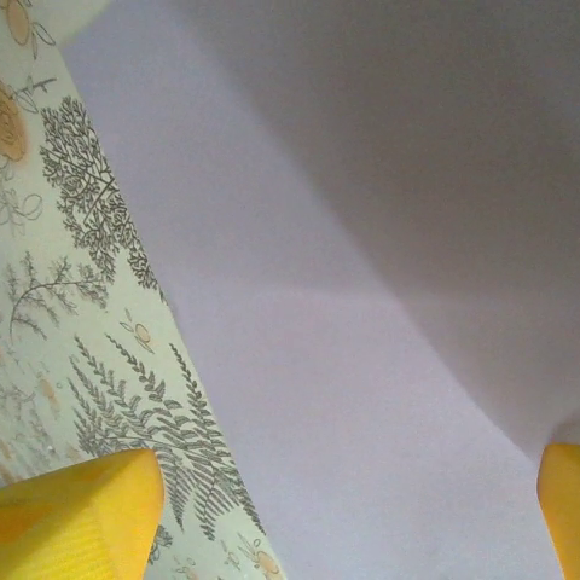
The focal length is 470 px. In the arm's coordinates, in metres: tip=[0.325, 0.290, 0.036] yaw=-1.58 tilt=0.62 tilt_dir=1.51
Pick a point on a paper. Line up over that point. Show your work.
Paper: at (74, 371)
Where the gripper would land: (406, 410)
Gap right in the picture ≈ -0.172 m
Gap up in the picture ≈ -0.050 m, ignoring height (the point only appears above the landing spot because of the viewpoint)
Picture right, in the arm's axes = (cos(yaw), sin(yaw)) = (cos(-1.58), sin(-1.58)) = (-0.009, -1.000)
Picture up, in the arm's axes = (-sin(yaw), cos(yaw)) = (1.000, -0.009)
Move = gap right · picture right + gap up · picture up = -0.172 · (-0.009, -1.000) + (-0.050) · (1.000, -0.009) = (-0.048, 0.172) m
Target = tip + move = (0.325, 0.290) + (-0.048, 0.172) = (0.277, 0.462) m
Distance to move = √((-0.048)² + 0.172²) = 0.179 m
Already lined up (within 0.02 m)? 0.179 ≥ 0.02, so no
